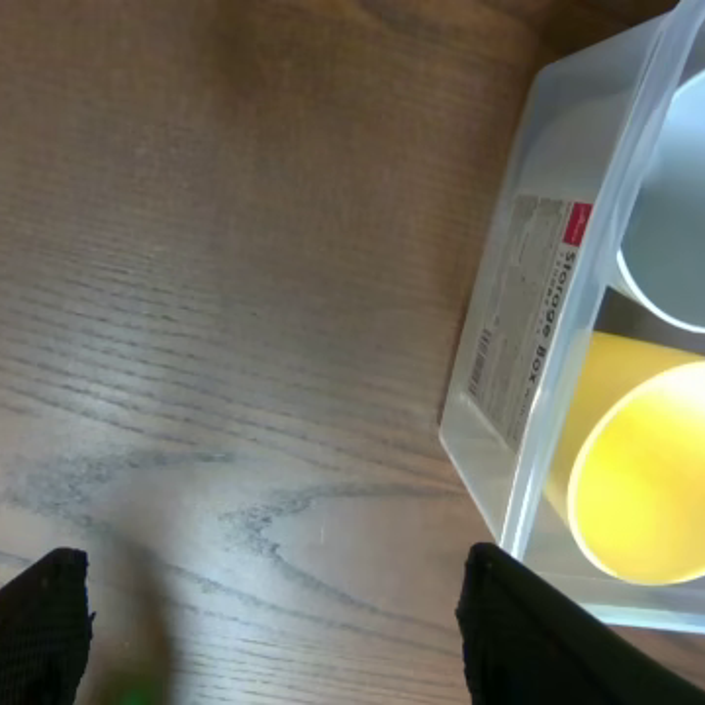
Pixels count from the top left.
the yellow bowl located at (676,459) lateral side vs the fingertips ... right
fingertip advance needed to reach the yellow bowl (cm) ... 11.5
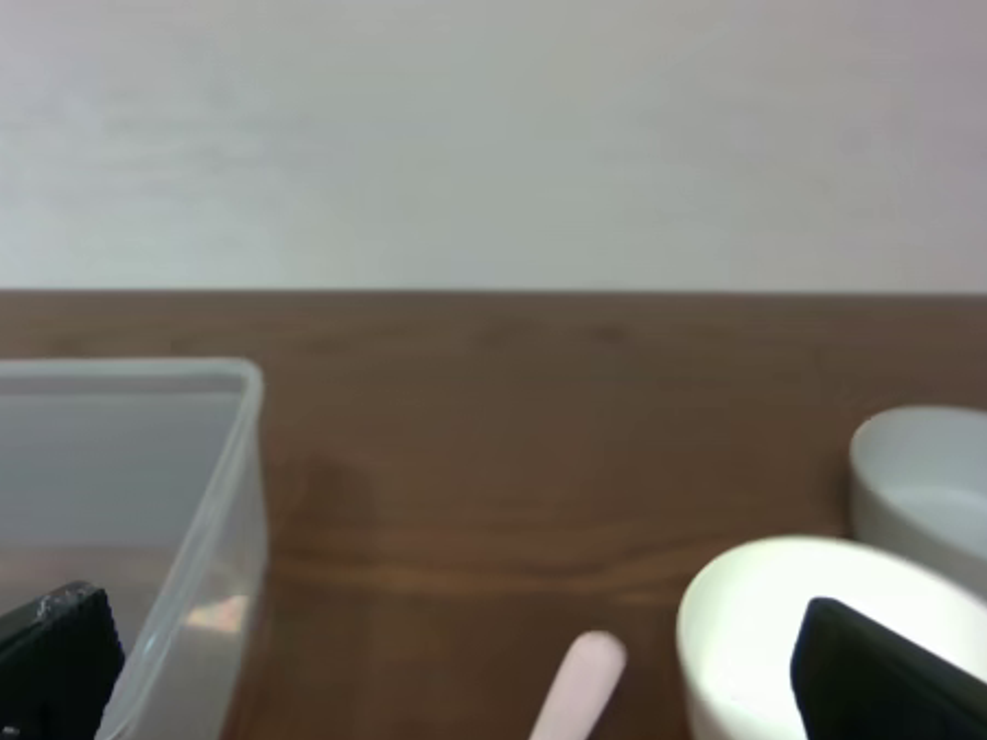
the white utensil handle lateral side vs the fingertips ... right
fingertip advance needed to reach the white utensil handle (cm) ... 12.6
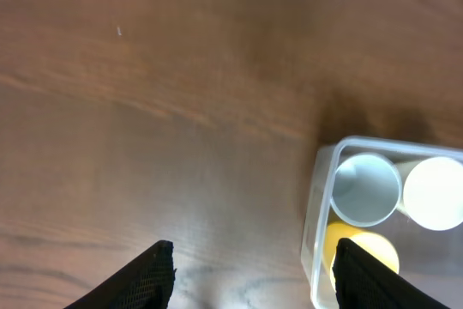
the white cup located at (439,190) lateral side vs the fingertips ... right
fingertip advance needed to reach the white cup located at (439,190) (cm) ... 18.2
